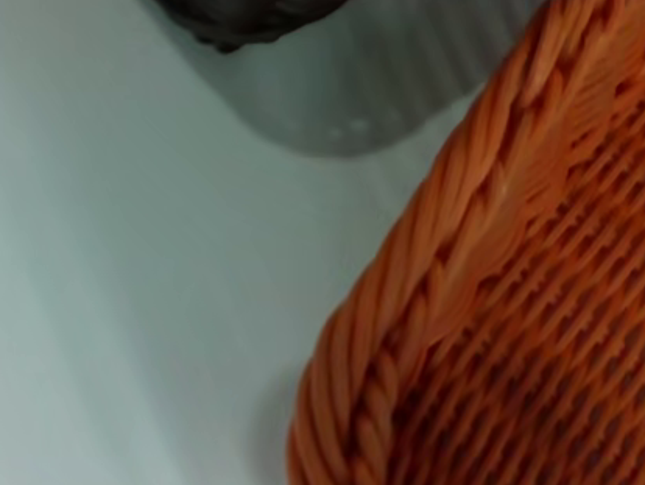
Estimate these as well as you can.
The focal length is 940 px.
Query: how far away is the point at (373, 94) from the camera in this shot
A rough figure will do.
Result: 0.25 m
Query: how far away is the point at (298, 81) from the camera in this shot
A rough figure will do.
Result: 0.25 m
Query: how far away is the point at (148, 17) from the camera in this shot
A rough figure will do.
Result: 0.24 m
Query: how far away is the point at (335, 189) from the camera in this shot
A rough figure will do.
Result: 0.25 m
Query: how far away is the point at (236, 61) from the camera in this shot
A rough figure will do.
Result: 0.24 m
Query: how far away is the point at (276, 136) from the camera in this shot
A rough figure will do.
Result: 0.24 m
